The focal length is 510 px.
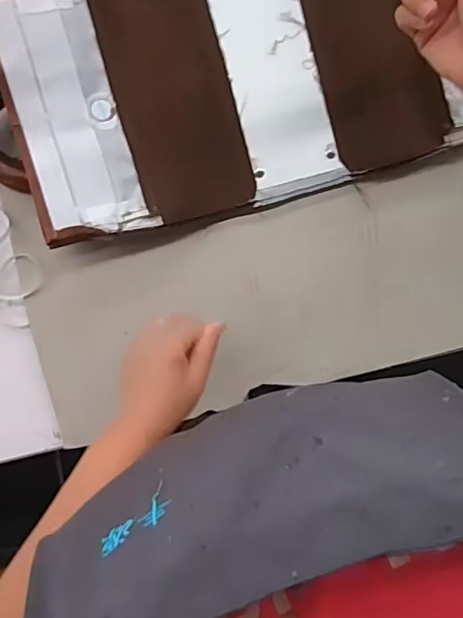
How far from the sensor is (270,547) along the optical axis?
0.704ft

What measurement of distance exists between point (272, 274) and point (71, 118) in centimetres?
25.1

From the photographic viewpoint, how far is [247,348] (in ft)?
1.744

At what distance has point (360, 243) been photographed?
1.743ft

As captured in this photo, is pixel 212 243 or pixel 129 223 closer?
pixel 129 223

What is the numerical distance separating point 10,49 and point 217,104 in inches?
7.66

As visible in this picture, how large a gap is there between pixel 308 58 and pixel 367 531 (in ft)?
1.415

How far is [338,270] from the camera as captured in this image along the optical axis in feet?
1.760

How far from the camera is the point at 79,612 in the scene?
22.8 centimetres

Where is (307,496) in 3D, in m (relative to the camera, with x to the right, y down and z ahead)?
(0.032, 0.078, 0.232)

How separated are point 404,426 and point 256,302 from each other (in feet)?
0.927

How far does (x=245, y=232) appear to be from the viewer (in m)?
0.523

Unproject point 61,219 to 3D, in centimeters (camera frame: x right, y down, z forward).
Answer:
(-15.4, -8.2, 45.0)

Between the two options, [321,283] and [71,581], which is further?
[321,283]

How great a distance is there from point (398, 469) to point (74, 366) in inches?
15.37

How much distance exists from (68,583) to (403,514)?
0.494 ft

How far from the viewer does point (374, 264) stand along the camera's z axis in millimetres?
536

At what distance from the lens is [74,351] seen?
541 millimetres

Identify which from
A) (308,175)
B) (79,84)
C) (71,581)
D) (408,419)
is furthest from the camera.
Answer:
(308,175)

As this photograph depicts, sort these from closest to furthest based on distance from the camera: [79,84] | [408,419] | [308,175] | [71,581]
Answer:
[71,581]
[408,419]
[79,84]
[308,175]

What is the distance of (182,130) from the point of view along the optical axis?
18.59 inches

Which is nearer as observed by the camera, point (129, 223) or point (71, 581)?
point (71, 581)

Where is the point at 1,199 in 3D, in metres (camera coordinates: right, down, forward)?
(-0.245, -0.118, 0.527)
